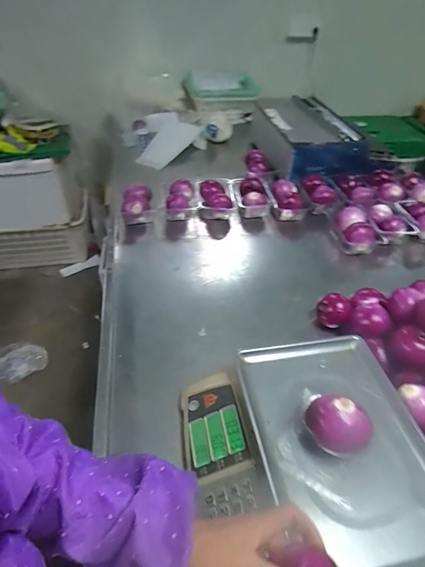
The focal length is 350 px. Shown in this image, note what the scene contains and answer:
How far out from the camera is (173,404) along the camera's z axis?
67.3cm

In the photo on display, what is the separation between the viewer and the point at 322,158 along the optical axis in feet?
3.87

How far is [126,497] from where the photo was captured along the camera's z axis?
12.30 inches

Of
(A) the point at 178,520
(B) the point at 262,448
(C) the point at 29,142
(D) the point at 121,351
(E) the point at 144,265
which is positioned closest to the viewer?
(A) the point at 178,520

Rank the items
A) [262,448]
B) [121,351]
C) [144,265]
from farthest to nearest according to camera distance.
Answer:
[144,265]
[121,351]
[262,448]

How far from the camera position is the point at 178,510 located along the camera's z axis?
11.72 inches

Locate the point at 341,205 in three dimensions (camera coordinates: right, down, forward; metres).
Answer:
(0.407, -0.247, 1.119)

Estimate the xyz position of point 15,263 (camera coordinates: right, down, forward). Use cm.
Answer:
(-98.5, -10.1, 177.1)

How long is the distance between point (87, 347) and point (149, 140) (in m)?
0.92

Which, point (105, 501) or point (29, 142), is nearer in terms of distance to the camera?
point (105, 501)

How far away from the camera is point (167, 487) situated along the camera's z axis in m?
0.32

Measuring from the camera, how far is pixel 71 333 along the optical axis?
163.2 centimetres

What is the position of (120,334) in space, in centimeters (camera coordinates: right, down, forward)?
(-19.5, 10.8, 74.7)

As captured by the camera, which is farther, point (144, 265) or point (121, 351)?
point (144, 265)

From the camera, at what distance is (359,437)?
47.9cm

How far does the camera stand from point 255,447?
0.52 metres

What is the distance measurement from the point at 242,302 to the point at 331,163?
0.67 meters

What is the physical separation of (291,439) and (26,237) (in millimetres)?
1600

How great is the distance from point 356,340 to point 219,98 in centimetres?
140.8

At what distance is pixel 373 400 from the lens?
1.704ft

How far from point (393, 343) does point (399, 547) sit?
32.8 cm

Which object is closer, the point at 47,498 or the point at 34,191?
the point at 47,498

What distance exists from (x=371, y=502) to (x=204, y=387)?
0.963 ft
